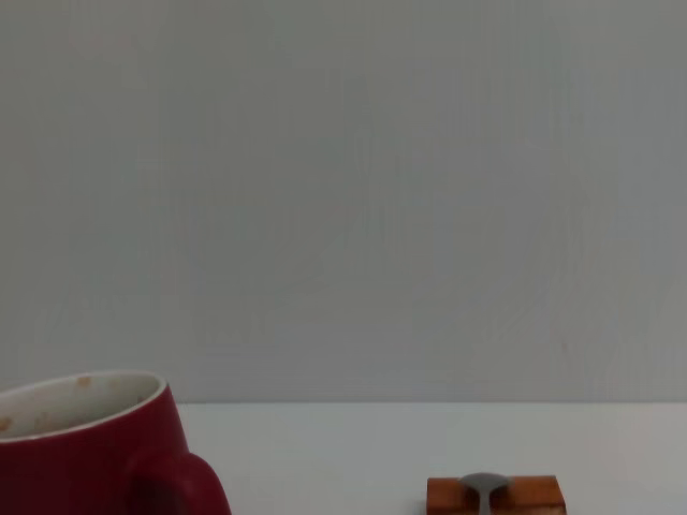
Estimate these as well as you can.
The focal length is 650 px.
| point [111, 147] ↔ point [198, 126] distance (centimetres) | 7.1 |
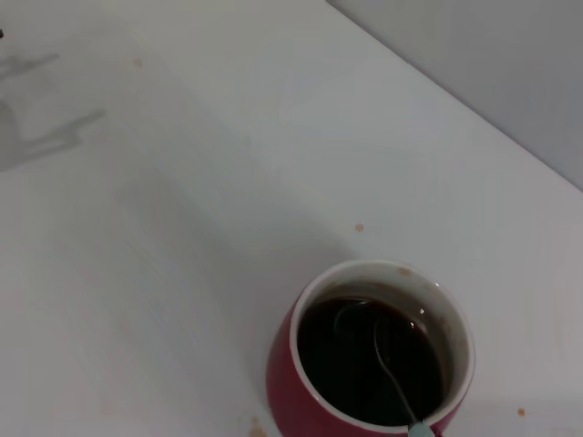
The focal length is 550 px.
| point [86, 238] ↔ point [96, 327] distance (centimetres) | 5.9 |
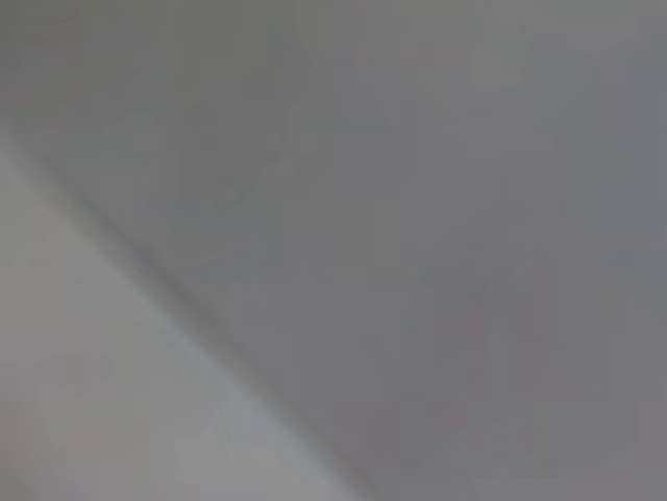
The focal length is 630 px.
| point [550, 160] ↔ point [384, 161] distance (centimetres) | 9.4 |
